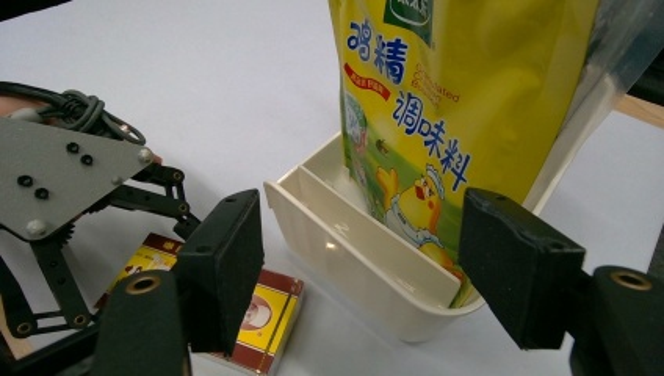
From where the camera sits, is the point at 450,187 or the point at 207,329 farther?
the point at 450,187

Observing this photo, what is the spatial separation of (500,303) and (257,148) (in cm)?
28.1

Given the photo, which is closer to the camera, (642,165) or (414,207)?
(414,207)

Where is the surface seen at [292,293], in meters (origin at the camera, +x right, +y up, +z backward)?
(-0.025, -0.068, -0.218)

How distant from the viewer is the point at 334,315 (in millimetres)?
232

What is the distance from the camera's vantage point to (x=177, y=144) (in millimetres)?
334

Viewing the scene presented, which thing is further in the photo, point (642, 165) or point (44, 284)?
point (642, 165)

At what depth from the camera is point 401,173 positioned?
182mm

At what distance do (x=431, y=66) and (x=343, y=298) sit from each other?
0.166 m

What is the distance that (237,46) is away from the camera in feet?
1.460

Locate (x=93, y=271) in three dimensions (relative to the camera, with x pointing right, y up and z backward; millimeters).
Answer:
(-178, -63, -252)

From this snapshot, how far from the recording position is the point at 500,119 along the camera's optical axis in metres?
0.111

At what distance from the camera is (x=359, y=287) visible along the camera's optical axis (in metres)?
0.191

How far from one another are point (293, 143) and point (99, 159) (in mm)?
177

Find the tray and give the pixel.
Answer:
(351, 235)

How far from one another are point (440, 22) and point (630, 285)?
9.7 cm

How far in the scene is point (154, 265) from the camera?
229mm

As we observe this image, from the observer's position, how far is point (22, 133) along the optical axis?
16.2cm

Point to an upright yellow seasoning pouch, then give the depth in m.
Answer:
(415,102), 0.161 m
